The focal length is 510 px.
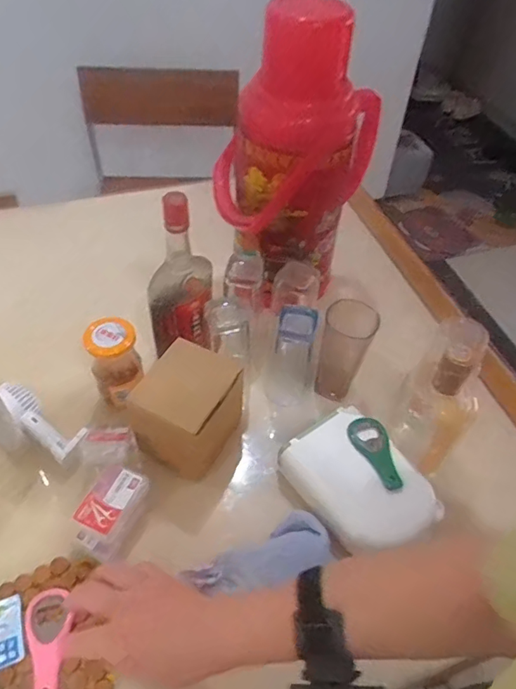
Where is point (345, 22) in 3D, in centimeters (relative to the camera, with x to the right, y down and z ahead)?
(9.7, -36.0, 56.7)

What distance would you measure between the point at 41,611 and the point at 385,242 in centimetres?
73.5

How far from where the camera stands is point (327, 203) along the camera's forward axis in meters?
0.698

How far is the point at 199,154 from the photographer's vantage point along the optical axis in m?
1.530

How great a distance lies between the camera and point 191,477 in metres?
0.599

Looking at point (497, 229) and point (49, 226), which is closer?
point (49, 226)

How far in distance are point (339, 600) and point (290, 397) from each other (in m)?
0.316

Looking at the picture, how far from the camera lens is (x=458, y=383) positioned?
0.540m

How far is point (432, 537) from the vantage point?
54.4 cm

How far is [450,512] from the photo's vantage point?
1.871ft

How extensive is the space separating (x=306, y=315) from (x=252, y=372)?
0.125m

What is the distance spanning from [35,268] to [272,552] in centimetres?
71.5

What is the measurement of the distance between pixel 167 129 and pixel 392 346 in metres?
1.031

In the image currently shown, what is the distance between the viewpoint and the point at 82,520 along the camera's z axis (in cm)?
52.6

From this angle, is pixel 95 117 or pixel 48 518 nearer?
pixel 48 518

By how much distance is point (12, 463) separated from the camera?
56.8 cm

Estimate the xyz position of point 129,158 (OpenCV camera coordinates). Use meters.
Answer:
(-0.403, -0.579, 1.583)

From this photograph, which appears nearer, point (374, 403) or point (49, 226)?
point (374, 403)

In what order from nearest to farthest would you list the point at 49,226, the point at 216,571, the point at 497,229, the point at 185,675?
1. the point at 185,675
2. the point at 216,571
3. the point at 49,226
4. the point at 497,229

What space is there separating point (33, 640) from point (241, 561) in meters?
0.210

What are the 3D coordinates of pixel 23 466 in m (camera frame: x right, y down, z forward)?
(-0.267, 0.139, 0.579)

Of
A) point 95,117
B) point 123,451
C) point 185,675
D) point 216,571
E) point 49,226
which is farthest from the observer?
point 95,117

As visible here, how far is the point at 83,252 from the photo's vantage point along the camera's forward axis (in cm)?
95.9
